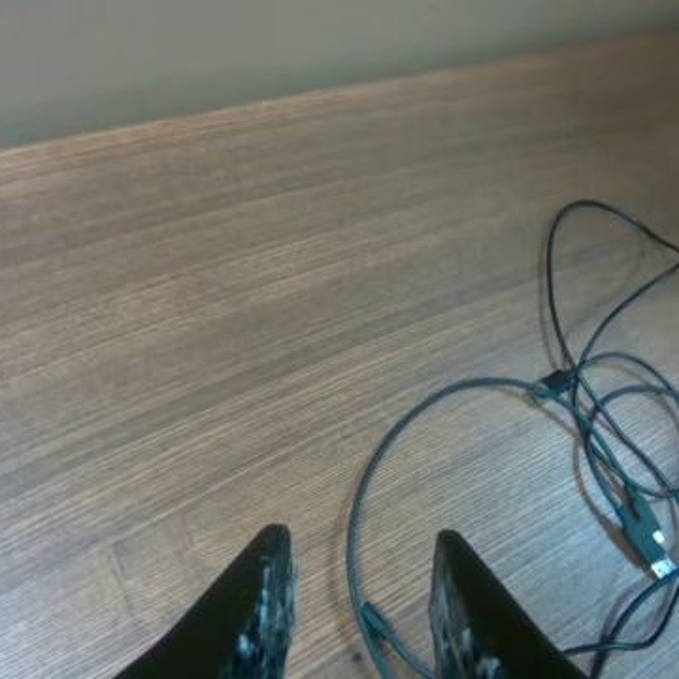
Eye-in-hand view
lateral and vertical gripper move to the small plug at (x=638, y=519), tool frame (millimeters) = right: 175, down: 205
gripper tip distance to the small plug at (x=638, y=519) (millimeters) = 356
